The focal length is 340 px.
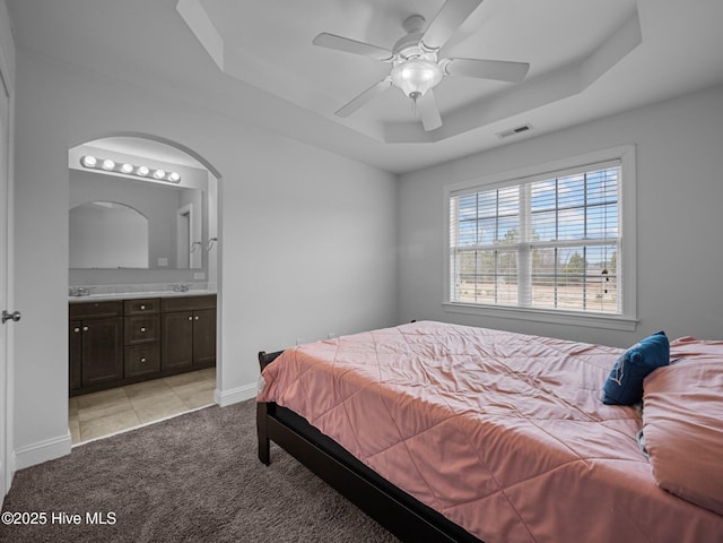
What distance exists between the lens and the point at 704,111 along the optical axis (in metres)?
2.51

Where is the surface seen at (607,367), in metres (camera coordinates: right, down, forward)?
(1.31, 0.51, 1.79)

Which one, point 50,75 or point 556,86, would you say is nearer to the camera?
point 50,75

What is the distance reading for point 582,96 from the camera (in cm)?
261

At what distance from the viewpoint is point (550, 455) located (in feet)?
3.29

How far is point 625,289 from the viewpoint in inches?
114

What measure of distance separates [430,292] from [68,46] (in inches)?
152

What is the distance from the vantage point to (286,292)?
3447 mm

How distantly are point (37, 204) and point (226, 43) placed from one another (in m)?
1.59

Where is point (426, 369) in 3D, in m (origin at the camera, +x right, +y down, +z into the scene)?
(0.35, 0.52, 1.80)

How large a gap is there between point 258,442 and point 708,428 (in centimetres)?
223

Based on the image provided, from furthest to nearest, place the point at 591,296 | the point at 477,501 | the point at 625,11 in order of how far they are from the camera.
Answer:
the point at 591,296 → the point at 625,11 → the point at 477,501

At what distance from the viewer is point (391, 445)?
1.39 meters

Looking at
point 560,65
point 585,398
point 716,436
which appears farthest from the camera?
point 560,65

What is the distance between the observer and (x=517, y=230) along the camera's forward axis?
11.8ft

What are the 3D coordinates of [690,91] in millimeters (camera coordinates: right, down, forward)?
(2485, -1360, 2533)

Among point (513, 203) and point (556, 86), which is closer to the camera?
point (556, 86)

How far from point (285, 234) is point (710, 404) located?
3126 millimetres

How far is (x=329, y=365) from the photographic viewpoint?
181cm

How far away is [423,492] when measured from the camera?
4.11ft

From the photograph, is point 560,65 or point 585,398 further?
point 560,65

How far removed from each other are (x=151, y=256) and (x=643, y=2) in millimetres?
4919

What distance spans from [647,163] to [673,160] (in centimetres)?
16
